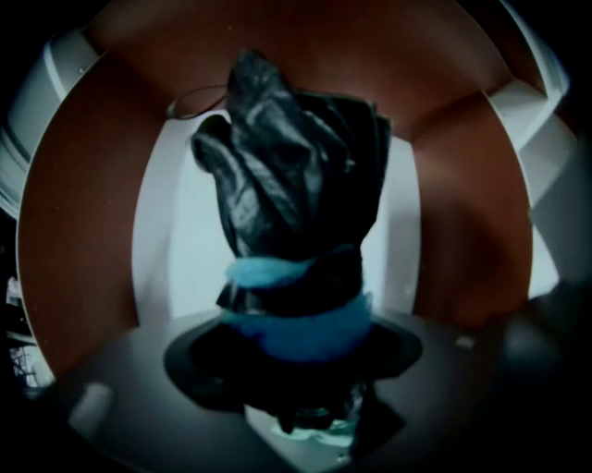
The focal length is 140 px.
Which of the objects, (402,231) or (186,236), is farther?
(402,231)

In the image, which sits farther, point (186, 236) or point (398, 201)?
point (398, 201)

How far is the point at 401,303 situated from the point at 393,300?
0.013m

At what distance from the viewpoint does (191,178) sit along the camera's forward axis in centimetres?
8.8

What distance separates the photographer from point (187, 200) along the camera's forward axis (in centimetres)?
8.8

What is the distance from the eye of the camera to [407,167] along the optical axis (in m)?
0.111

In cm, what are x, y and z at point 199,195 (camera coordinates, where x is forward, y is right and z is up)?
(8.9, -7.3, 3.1)

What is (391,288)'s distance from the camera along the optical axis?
4.18 inches

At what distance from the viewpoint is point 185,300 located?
0.293 ft

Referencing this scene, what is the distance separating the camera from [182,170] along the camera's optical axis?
8.7 cm

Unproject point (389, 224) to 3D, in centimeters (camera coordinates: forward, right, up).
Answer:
(10.7, 8.0, 1.0)

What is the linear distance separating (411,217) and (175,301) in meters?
0.224

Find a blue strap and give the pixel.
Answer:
(304, 328)

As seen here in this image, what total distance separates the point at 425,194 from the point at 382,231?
0.210 feet

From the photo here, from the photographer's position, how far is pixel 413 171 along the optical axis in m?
0.112

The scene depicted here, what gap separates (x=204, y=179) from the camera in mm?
90

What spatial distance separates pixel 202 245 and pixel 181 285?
0.040 m

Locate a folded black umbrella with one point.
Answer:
(287, 184)
